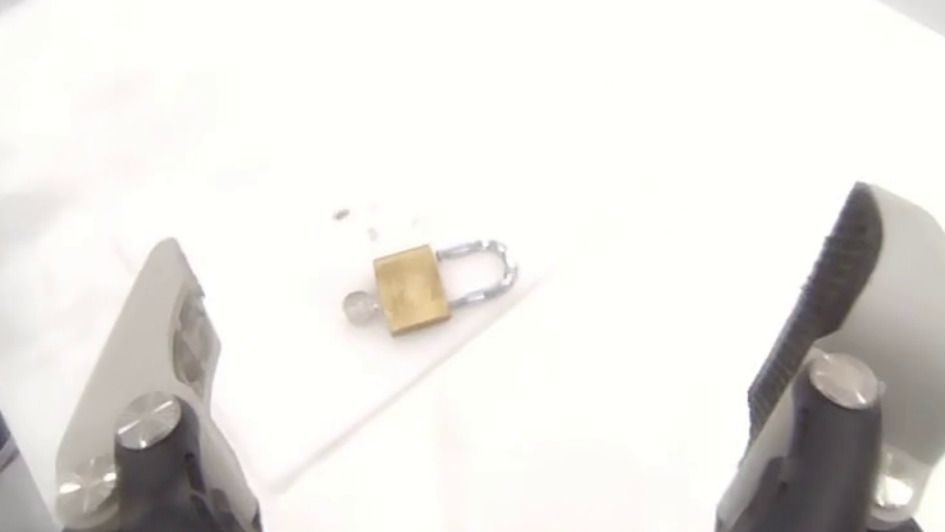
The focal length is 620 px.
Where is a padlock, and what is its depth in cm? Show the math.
Pixel: (406, 299)
Opposite edges: (343, 309), (512, 260)
Size in pixels = sqrt((512 - 343)^2 + (309 - 260)^2) = 176 px
Physical size ≈ 9.7 cm
Distance = focal length * physical size / size in pixels = 620 * 9.7 / 176 = 34.2 cm
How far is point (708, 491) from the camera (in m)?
0.285
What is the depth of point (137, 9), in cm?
48.3
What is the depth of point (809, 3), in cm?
44.2
